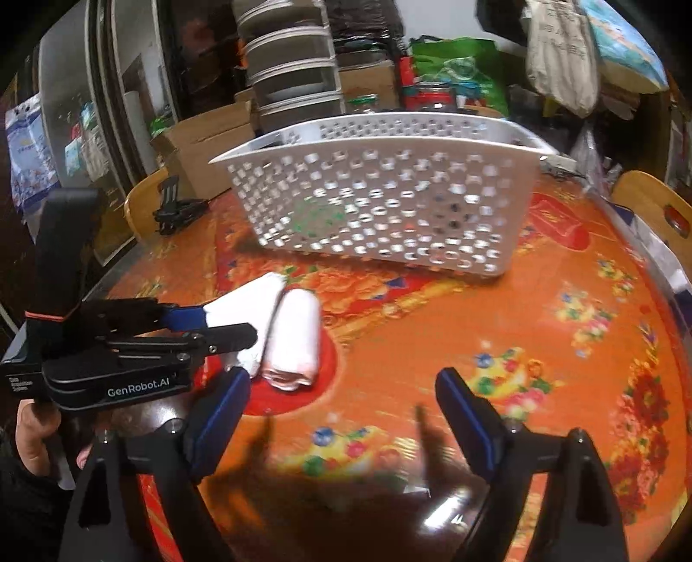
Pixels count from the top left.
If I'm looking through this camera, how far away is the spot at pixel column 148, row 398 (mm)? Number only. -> 94
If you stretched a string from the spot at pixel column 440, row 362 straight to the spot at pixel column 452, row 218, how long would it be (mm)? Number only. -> 102
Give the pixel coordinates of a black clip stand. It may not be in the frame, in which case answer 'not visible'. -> column 177, row 207
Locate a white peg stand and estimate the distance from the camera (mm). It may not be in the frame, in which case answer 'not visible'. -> not visible
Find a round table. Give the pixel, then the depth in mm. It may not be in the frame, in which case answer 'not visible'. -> column 562, row 337, 155 mm
